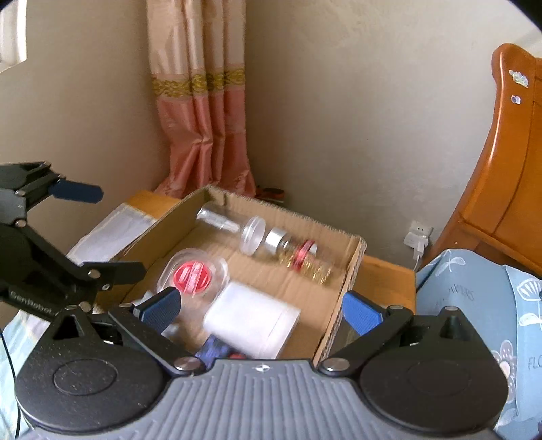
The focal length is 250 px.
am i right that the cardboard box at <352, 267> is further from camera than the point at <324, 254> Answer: No
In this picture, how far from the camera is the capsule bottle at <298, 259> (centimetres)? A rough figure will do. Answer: Approx. 33 cm
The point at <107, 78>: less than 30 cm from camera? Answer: No
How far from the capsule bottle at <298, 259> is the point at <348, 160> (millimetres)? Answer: Approx. 592 mm
